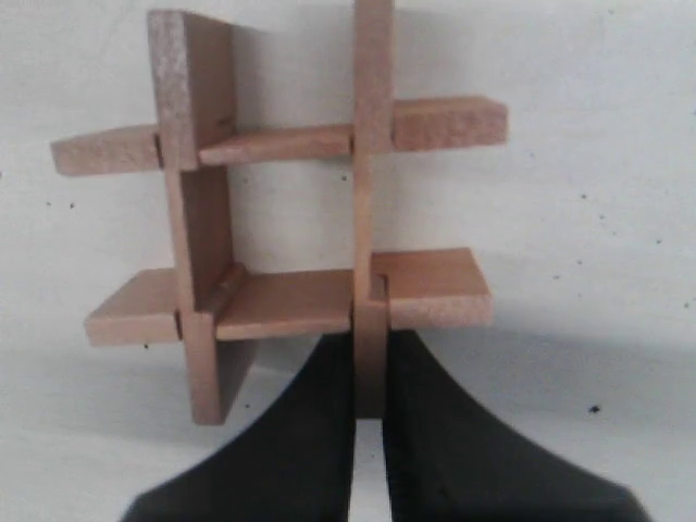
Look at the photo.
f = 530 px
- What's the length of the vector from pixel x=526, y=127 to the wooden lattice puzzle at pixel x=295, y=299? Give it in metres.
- Roughly 0.058 m
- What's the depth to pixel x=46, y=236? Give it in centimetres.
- Roughly 12.3 cm
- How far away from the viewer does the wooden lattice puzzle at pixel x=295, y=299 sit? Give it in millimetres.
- Roughly 106 mm
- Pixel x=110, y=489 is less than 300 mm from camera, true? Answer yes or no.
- Yes
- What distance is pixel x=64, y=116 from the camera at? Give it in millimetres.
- Roughly 114 mm
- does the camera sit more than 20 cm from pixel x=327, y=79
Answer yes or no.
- No
